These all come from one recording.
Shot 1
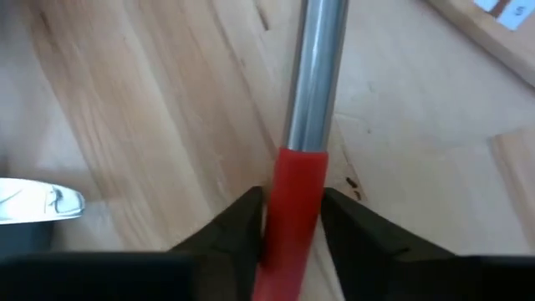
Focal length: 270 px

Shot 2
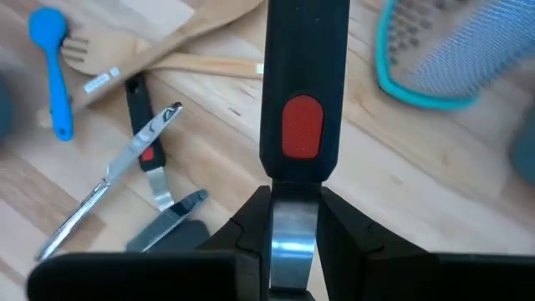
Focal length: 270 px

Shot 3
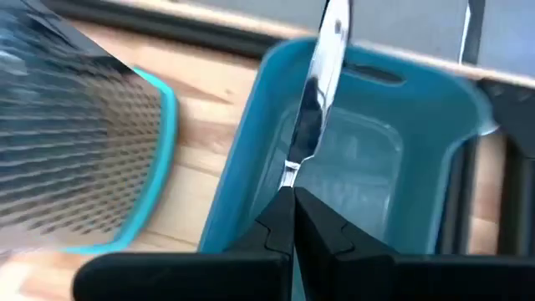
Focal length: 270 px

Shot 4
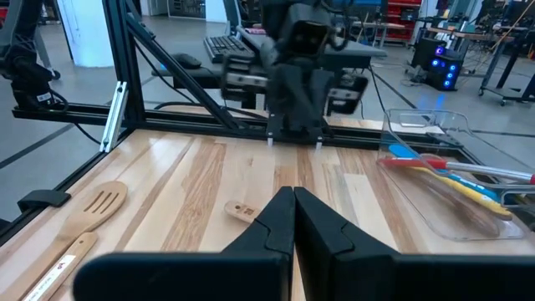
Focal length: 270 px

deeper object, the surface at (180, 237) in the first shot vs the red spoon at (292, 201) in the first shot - the surface at (180, 237) in the first shot
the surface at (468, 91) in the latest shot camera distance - 439.8 cm
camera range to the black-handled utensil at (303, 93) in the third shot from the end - 7.8 cm
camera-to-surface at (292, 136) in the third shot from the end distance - 8.1 cm
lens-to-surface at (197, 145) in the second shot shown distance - 30.7 cm
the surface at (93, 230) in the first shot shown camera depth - 11.9 cm
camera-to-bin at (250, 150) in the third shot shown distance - 20.1 cm
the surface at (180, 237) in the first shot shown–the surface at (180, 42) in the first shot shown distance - 8.0 cm
